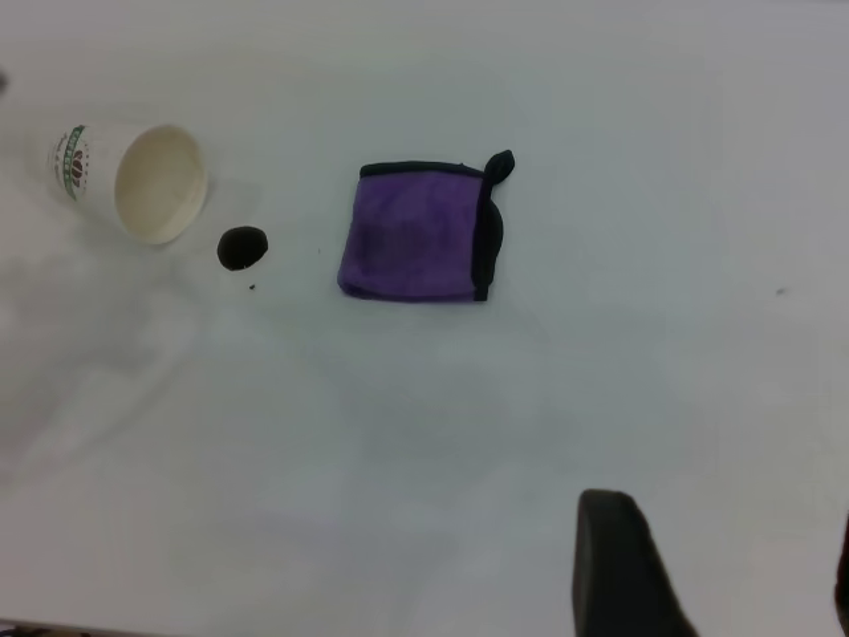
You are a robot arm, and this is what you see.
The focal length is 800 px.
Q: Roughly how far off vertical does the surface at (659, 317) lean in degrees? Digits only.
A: 90
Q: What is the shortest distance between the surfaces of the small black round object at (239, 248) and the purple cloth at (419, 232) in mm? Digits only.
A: 62
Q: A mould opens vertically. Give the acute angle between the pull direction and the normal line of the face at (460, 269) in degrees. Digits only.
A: 5
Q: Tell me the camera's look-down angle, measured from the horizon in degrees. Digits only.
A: 57
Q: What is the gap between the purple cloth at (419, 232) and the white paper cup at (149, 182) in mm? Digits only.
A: 118
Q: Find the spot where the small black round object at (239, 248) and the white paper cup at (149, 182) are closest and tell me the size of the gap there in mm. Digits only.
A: 32
